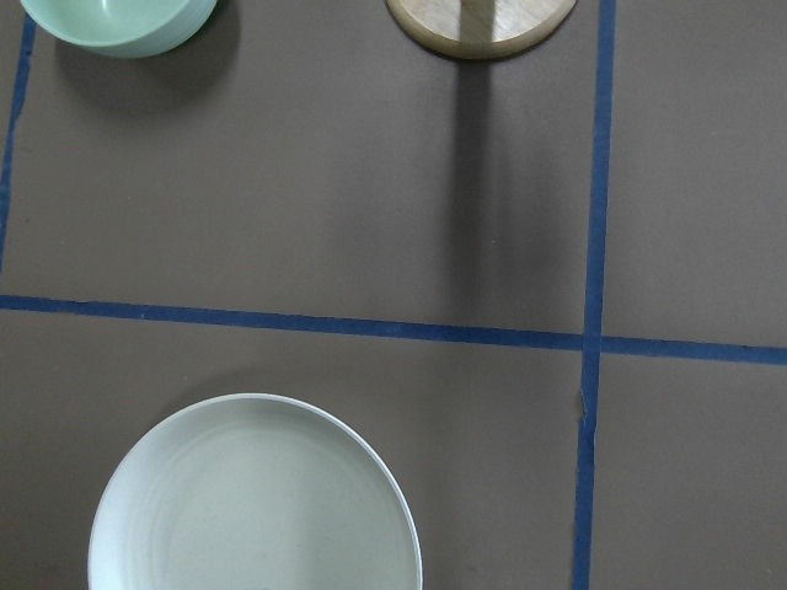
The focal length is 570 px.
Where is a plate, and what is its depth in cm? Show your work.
Location: (250, 492)
Endpoints: (105, 491), (401, 491)
Apparent size = 401 - 105 = 296 px
True size: about 17.0 cm
Distance from the camera = focal length * true size / apparent size = 570 * 17.0 / 296 = 32.7 cm
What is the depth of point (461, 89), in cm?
33.3
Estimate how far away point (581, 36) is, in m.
0.327
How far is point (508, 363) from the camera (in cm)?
31.6
